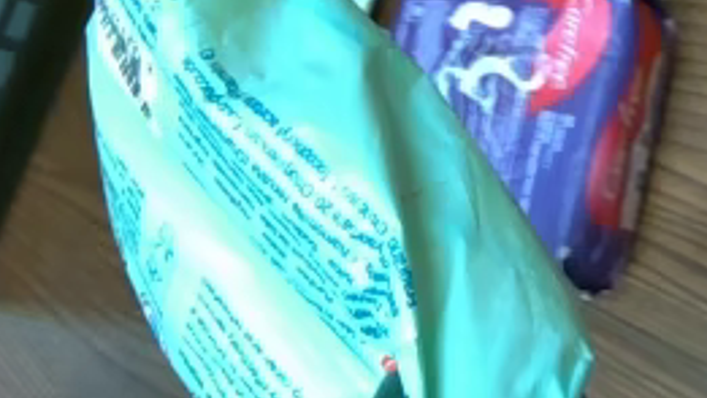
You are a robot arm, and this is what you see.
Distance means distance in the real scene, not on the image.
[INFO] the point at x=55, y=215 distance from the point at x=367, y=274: 60 cm.
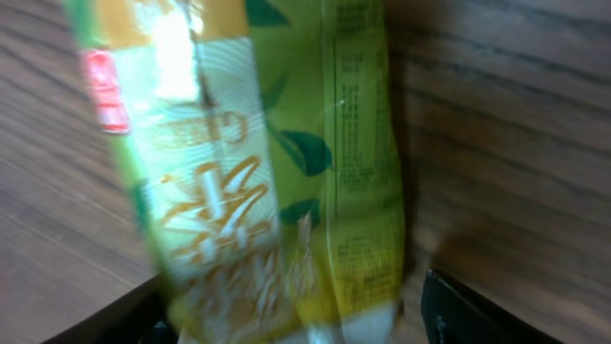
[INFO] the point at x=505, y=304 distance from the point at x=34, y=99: 19 cm.
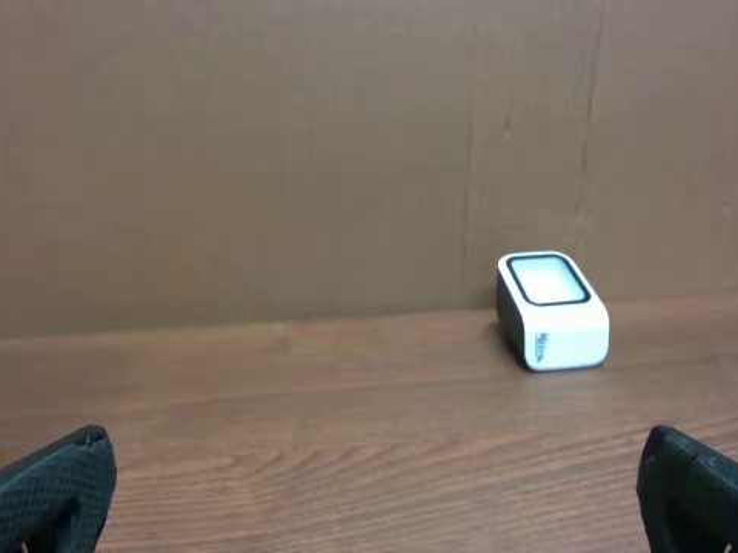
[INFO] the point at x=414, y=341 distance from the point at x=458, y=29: 35 cm.
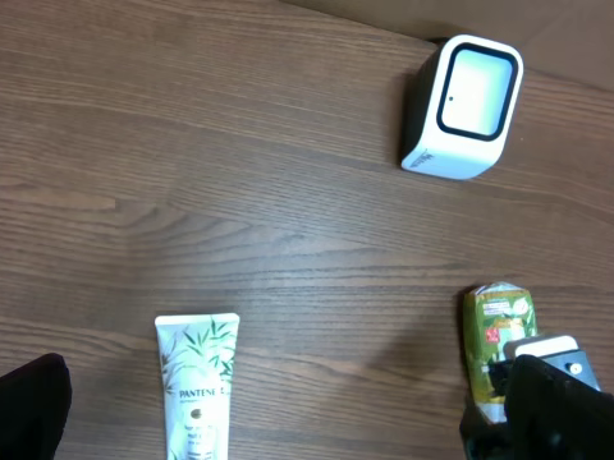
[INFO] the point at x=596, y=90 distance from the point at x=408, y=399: 46 cm.
